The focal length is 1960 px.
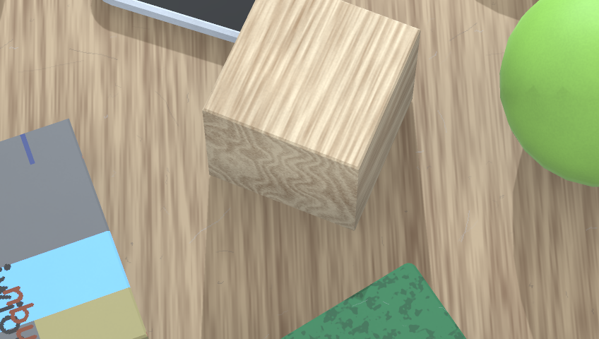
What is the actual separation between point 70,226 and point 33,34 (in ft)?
0.317

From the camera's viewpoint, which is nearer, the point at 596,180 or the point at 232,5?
the point at 596,180

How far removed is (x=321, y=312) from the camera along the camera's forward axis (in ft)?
2.287

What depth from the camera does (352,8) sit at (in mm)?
681

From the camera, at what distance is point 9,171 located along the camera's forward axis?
68.6 centimetres

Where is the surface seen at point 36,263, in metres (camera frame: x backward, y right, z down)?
(-0.673, -0.090, 0.032)

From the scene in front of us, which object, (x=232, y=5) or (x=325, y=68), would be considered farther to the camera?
(x=232, y=5)

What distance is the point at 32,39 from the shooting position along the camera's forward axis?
740mm

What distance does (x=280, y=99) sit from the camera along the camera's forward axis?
0.667m

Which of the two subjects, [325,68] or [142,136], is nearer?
[325,68]

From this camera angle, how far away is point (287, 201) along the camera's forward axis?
0.709 meters

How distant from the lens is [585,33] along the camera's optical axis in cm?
66.5

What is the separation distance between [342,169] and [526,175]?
0.289ft

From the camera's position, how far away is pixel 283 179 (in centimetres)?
69.2

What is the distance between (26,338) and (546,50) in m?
0.202

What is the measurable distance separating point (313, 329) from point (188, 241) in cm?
7.3

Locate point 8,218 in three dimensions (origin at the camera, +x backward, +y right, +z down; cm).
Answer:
(-67.9, -10.1, 1.7)

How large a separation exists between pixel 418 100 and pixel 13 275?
16.6 centimetres

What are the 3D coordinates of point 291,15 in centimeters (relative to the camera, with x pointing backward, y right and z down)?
(-67.9, -0.3, -5.3)

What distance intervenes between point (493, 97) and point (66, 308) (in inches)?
7.10

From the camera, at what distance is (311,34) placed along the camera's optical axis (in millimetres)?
677
